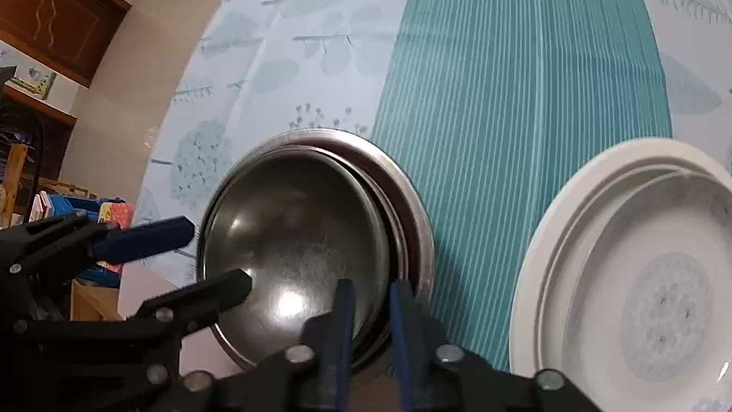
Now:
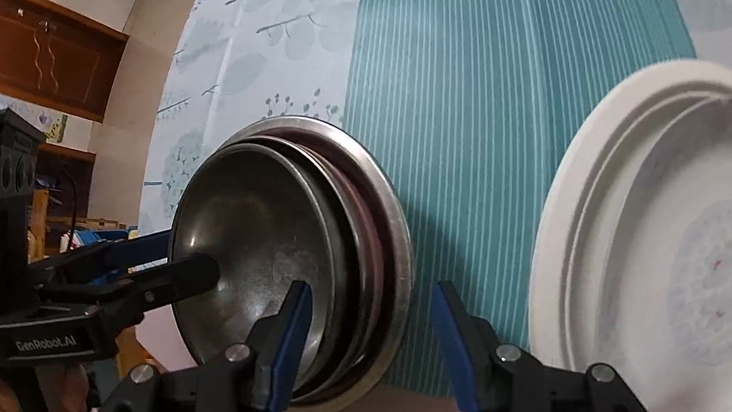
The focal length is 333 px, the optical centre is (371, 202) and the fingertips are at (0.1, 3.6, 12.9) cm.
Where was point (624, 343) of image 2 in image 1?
[583, 356]
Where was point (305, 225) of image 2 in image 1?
[341, 228]
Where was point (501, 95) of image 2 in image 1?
[508, 143]
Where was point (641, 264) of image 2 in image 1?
[602, 294]
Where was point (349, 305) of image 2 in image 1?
[384, 304]
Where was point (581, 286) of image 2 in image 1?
[554, 306]
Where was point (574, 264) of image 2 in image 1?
[549, 287]
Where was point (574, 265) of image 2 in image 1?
[550, 288]
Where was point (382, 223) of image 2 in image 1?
[412, 236]
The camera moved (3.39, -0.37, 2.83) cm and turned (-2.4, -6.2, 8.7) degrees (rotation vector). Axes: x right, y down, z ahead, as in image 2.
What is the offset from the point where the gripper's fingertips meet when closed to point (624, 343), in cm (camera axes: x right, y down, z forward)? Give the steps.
Match in image 1: (583, 356)
Lens distortion: noticeable, but triangulation still works here
Without the rotation = (583, 356) rotated by (2.4, 6.2, -8.7) degrees = (655, 313)
Parallax in x = 655 - 624 = 31 px
Pixels from centre = 655 - 371 = 284 px
Depth = (focal length × move right - pixels from centre × move ahead) / parallax = (333 × 3.39 - 284 × 2.83) / 31 = (1128.87 - 803.72) / 31 = 325.15 / 31 = 10.5 cm
Right of the camera ≈ 11.1 cm
Down from the camera ≈ 6.2 cm
Offset = (right, down, depth) - fingertips = (11.1, 6.2, 10.5) - (0.1, 3.6, 12.9) = (11.0, 2.6, -2.4) cm
If I closed now, would that point be between the fingertips? no
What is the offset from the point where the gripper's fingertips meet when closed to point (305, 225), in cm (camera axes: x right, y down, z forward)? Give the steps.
Match in image 1: (341, 228)
Lens distortion: small
Without the rotation = (341, 228) rotated by (2.4, 6.2, -8.7) degrees = (380, 215)
Parallax in x = 380 - 305 = 75 px
Pixels from centre = 380 - 371 = 9 px
Depth = (focal length × move right - pixels from centre × move ahead) / parallax = (333 × 3.39 - 9 × 2.83) / 75 = (1128.87 - 25.47) / 75 = 1103.4 / 75 = 14.7 cm
Right of the camera = (x - centre x) × depth / focal length = (305 - 371) × 14.7 / 333 = -2.9 cm
Down from the camera = (y - centre y) × depth / focal length = (225 - 202) × 14.7 / 333 = 1.0 cm
Offset = (right, down, depth) - fingertips = (-2.9, 1.0, 14.7) - (0.1, 3.6, 12.9) = (-3.0, -2.6, 1.8) cm
If I closed now, would that point be between the fingertips? no
